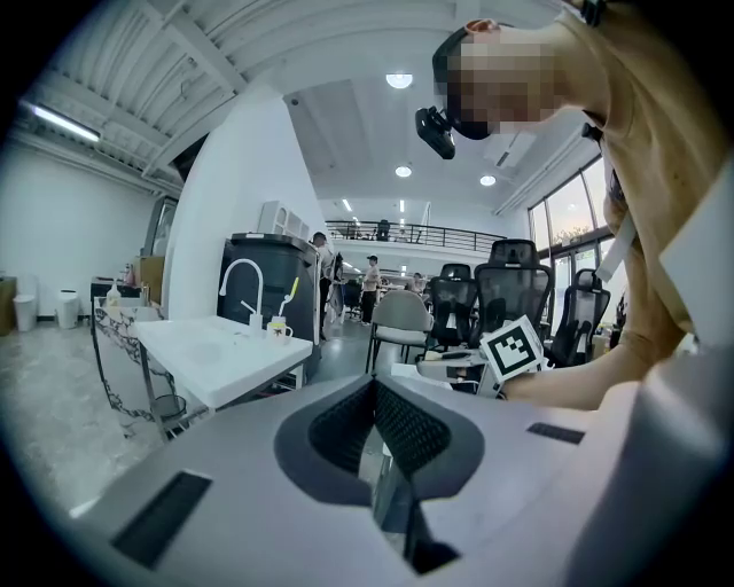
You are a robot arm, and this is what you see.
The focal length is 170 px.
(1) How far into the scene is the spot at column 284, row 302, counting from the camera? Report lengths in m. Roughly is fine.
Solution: Depth: 0.7 m.
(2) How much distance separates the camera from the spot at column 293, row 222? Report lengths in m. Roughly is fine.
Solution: I'd estimate 2.5 m.
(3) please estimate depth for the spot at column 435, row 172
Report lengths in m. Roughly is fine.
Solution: Roughly 5.0 m.
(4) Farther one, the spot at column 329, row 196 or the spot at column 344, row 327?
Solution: the spot at column 329, row 196
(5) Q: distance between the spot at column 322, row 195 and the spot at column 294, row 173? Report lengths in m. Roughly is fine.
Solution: I'd say 5.0 m.
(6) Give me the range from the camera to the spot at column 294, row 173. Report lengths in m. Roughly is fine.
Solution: 2.6 m or so.
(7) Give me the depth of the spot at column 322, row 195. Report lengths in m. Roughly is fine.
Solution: Close to 7.0 m.
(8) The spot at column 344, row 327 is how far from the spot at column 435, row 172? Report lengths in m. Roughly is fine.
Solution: It's about 5.7 m.
